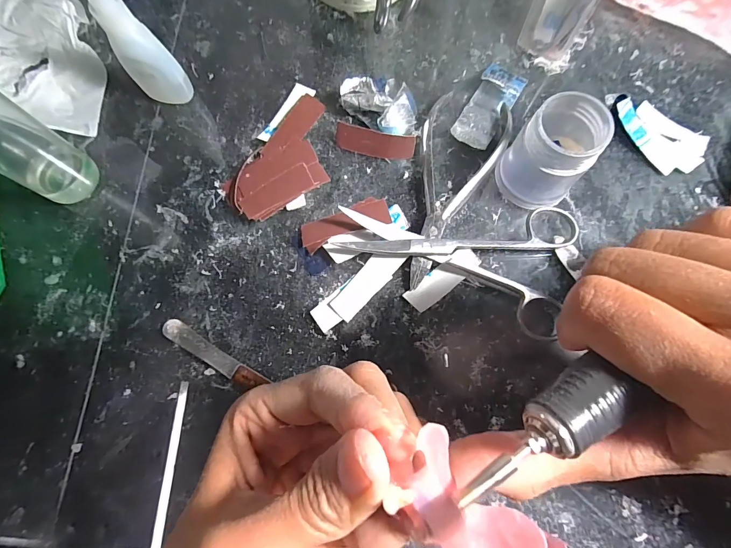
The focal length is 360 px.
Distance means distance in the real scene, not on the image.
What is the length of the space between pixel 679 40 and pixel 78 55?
1.349 feet

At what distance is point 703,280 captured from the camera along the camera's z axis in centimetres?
9.2

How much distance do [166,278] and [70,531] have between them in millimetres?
134

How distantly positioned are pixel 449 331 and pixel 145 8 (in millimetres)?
314

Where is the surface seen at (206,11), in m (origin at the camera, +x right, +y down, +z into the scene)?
(-0.117, -0.192, 0.261)

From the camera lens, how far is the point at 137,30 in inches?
7.75

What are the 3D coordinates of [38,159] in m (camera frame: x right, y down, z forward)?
(-0.195, -0.068, 0.212)

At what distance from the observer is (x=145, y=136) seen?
23.6cm

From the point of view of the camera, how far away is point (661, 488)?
6.99 inches

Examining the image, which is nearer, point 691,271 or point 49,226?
point 691,271

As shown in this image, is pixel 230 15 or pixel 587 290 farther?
pixel 230 15

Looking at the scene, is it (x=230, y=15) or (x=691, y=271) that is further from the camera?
(x=230, y=15)

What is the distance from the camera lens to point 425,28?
0.25 meters

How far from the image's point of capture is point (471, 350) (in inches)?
7.72

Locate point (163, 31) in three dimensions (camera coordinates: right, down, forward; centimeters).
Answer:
(-14.5, -17.4, 25.5)

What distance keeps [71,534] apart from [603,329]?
25.5cm

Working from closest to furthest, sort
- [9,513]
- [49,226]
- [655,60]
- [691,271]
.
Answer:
1. [691,271]
2. [9,513]
3. [49,226]
4. [655,60]

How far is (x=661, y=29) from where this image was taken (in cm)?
24.7

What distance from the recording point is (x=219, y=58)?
25.0cm

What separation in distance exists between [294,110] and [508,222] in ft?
0.51

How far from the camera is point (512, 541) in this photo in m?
0.09

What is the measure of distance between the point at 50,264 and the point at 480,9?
331 millimetres

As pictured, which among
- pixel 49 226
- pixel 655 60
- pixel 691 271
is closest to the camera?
pixel 691 271
